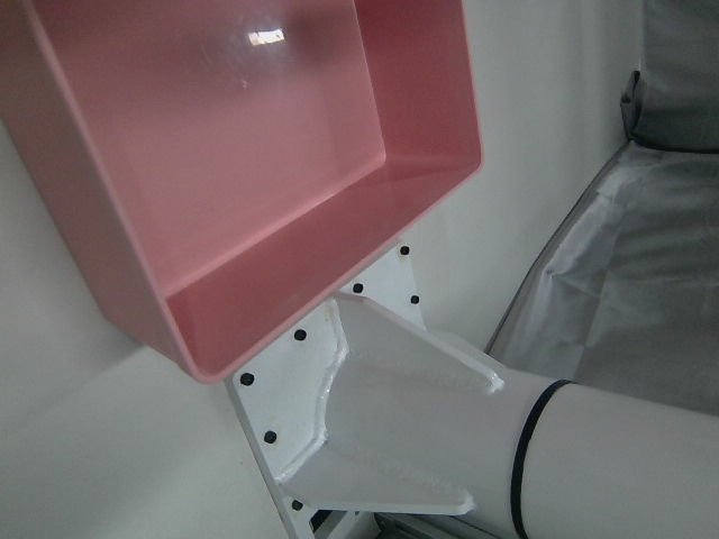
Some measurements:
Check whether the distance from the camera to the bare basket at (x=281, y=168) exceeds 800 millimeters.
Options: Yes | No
No
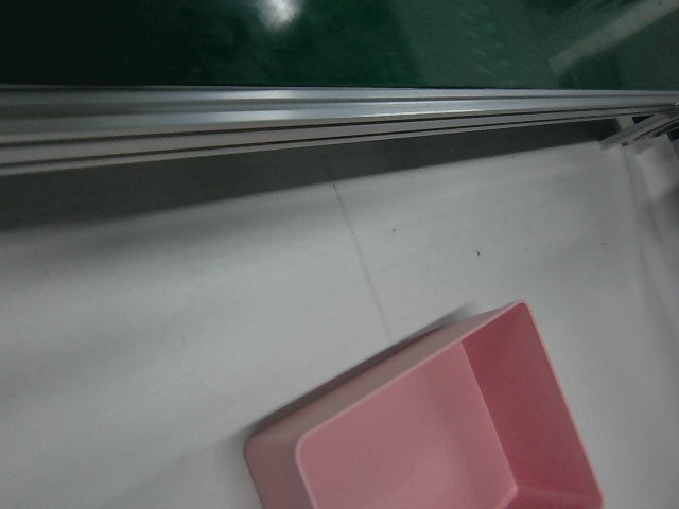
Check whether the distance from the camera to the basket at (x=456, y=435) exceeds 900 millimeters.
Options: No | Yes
No
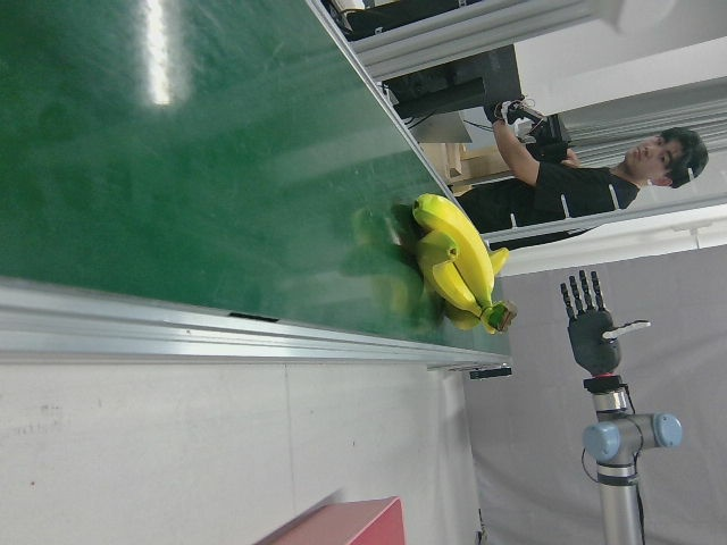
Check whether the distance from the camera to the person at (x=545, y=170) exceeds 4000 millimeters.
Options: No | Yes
No
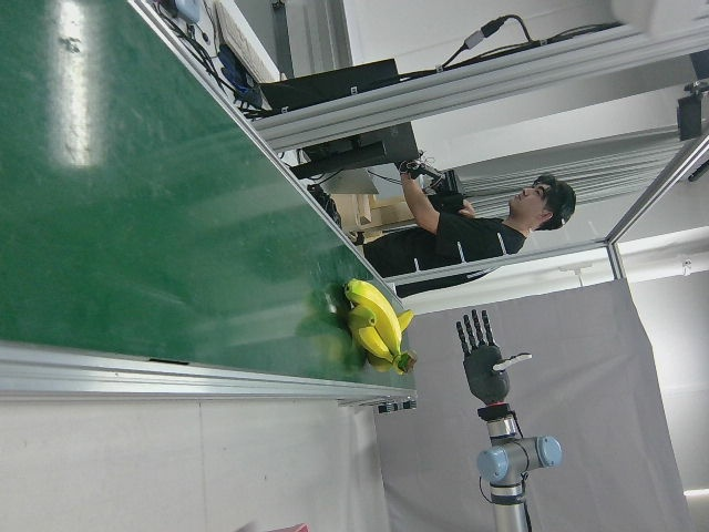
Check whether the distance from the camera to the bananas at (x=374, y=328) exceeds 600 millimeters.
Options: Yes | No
Yes
